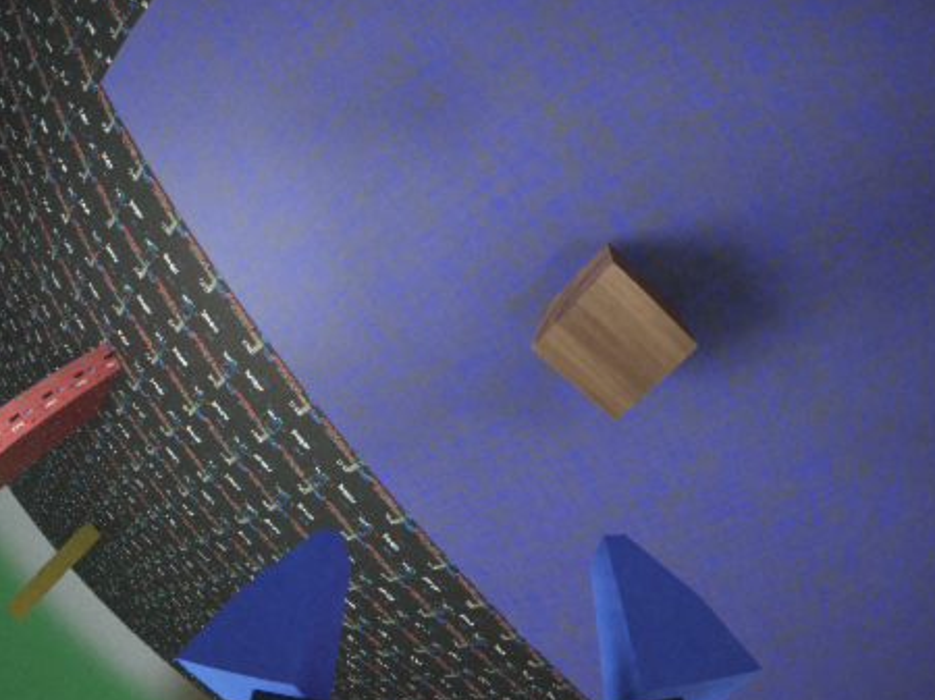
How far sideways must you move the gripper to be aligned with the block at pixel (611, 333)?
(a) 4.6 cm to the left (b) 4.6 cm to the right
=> b
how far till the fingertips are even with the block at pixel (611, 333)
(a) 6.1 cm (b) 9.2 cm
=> a
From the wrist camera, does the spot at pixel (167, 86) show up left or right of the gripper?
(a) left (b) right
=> a
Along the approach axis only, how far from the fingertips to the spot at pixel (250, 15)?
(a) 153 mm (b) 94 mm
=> a
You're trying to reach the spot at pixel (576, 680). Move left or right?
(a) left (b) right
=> b
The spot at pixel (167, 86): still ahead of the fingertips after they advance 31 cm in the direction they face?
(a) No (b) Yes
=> a
